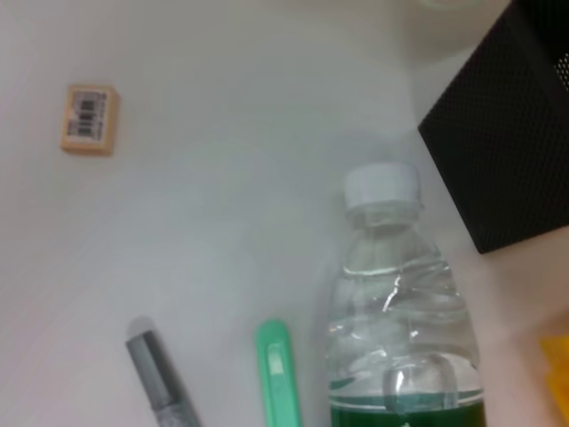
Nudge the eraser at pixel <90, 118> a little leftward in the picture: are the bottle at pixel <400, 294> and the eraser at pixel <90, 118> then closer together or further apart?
Further apart
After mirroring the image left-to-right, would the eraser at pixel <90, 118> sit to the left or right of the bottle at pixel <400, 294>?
Right
